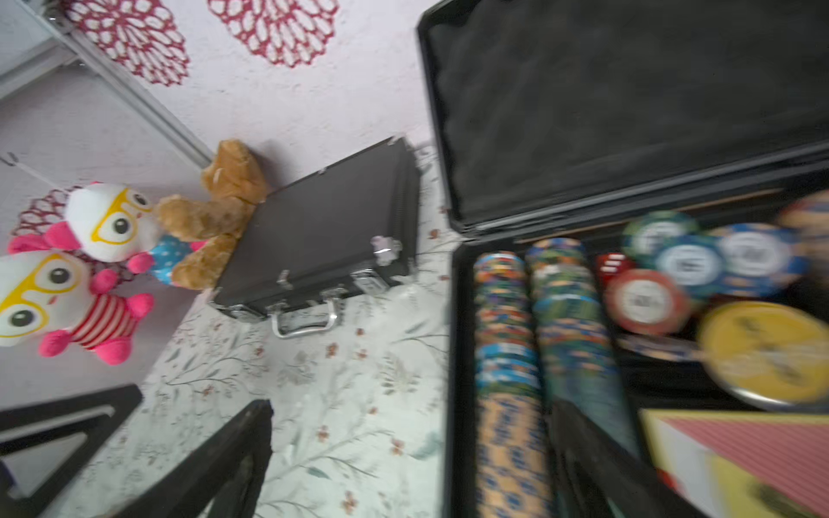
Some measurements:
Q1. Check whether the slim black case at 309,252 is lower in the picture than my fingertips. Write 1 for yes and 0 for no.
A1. 0

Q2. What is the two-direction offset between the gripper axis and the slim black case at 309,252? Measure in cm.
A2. 12.7 left, 7.0 down

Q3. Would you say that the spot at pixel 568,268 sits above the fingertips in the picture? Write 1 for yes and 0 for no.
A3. 1

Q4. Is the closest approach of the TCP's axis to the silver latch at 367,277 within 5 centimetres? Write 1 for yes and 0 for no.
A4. 0

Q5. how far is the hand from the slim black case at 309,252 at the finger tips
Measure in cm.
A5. 29.4

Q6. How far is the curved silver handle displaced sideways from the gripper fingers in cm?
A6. 9.7 left

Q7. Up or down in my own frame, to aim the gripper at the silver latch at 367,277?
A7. down

